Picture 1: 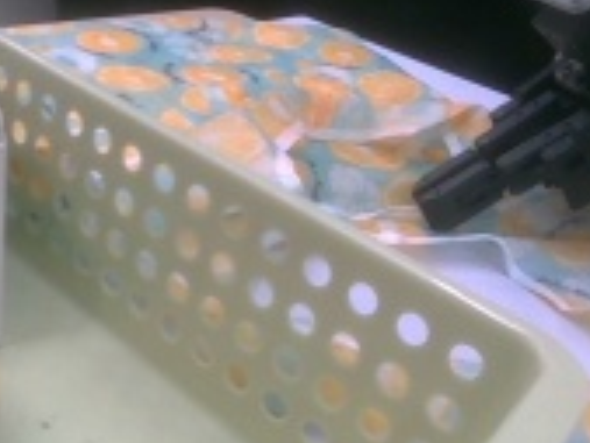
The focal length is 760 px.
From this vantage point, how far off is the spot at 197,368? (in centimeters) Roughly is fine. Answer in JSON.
{"answer_cm": 24}
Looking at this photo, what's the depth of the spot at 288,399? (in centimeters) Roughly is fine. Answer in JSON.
{"answer_cm": 22}
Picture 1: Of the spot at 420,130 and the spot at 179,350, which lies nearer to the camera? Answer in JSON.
{"answer": "spot at 179,350"}
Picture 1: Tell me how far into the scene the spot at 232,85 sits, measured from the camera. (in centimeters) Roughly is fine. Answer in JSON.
{"answer_cm": 50}
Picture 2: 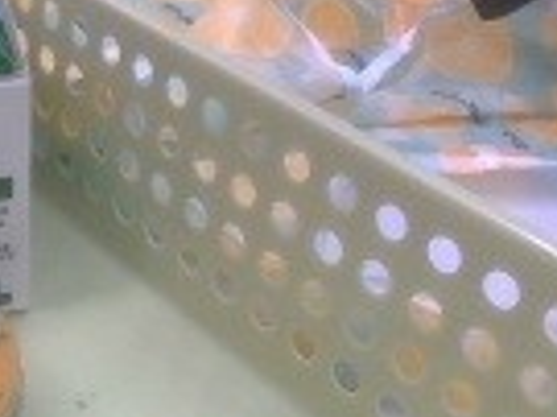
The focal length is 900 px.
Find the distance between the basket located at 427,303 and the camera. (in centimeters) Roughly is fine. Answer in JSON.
{"answer_cm": 21}
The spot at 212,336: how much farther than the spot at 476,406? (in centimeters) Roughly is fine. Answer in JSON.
{"answer_cm": 6}
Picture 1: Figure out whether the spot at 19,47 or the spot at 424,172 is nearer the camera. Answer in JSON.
{"answer": "spot at 19,47"}
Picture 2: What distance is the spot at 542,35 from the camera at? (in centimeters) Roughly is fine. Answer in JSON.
{"answer_cm": 44}
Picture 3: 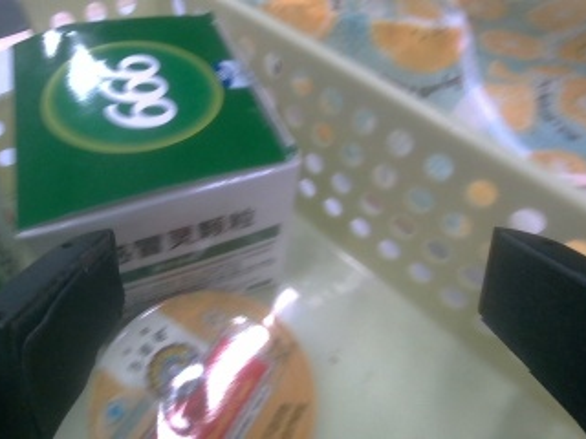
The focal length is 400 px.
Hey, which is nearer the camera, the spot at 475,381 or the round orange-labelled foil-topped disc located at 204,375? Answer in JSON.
{"answer": "round orange-labelled foil-topped disc located at 204,375"}
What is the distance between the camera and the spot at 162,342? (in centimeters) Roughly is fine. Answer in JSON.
{"answer_cm": 13}
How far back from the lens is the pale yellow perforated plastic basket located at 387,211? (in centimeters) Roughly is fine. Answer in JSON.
{"answer_cm": 16}
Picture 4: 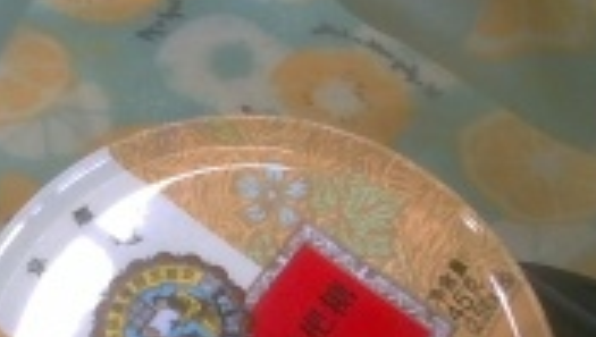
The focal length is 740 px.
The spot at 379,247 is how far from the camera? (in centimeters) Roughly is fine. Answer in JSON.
{"answer_cm": 7}
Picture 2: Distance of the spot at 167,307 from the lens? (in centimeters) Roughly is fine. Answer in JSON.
{"answer_cm": 27}
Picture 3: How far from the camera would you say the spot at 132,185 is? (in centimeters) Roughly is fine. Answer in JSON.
{"answer_cm": 10}
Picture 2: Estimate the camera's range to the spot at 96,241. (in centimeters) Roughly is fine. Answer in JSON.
{"answer_cm": 29}
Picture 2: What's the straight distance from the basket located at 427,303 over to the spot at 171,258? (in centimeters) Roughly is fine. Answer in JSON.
{"answer_cm": 9}
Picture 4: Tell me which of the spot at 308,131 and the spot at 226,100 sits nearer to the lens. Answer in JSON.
{"answer": "spot at 308,131"}
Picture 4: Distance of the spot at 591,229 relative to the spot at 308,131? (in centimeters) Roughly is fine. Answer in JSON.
{"answer_cm": 17}
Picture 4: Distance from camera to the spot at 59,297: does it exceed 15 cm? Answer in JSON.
{"answer": false}
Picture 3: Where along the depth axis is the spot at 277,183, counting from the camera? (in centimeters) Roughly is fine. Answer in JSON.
{"answer_cm": 12}
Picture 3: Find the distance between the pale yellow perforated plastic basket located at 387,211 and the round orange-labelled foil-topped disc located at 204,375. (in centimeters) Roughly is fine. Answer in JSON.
{"answer_cm": 9}
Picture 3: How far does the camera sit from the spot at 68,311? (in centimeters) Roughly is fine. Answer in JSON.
{"answer_cm": 7}
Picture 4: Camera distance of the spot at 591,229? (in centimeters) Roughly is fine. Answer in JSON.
{"answer_cm": 22}
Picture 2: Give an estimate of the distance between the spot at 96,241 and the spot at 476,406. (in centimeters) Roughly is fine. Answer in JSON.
{"answer_cm": 14}
